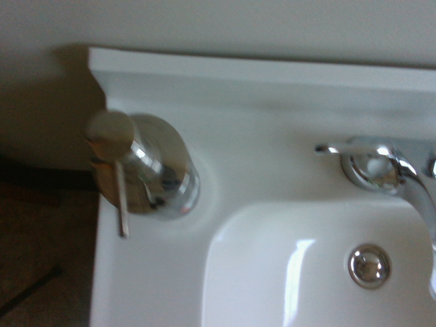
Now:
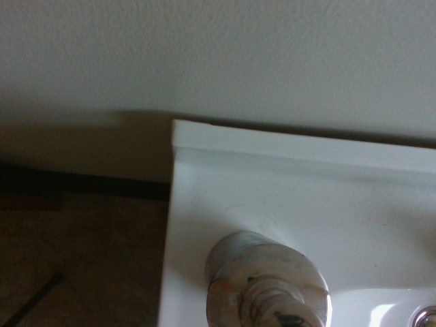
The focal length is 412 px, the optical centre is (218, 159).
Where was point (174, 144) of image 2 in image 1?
[91, 68]
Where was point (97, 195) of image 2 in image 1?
[93, 191]
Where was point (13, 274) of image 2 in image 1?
[16, 269]
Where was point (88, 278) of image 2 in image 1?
[86, 271]
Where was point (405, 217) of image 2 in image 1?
[305, 139]
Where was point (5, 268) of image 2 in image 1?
[8, 262]
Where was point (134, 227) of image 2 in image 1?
hidden
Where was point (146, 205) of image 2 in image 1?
hidden
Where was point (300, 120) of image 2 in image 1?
[196, 46]
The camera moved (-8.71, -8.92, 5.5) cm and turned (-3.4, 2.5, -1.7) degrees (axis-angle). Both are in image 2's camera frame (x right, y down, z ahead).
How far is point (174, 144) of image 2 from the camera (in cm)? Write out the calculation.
Same point in image 1: (91, 68)
Lens distortion: small
Corrected for the turn = (91, 68) rotated by (3.4, -2.5, 1.7) degrees = (72, 36)
Disparity in y = 36 - 144 = -108 px
Pixels from centre = 36 - 159 = -123 px
Depth = (focal length * move down - pixels from centre * move ahead) / disparity = (412 * (-8.92) - (-123) * 5.5) / (-108) = (-3675.04 - (-676.5)) / (-108) = -2998.54 / (-108) = 27.8 cm
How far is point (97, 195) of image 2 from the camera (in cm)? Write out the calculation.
Same point in image 1: (93, 191)
Lens distortion: small
Corrected for the turn = (93, 191) rotated by (3.4, -2.5, 1.7) degrees = (73, 163)
Disparity in y = 163 - 195 = -32 px
Pixels from centre = 163 - 159 = 4 px
Depth = (focal length * move down - pixels from centre * move ahead) / disparity = (412 * (-8.92) - 4 * 5.5) / (-32) = (-3675.04 - 22) / (-32) = -3697.04 / (-32) = 115.5 cm
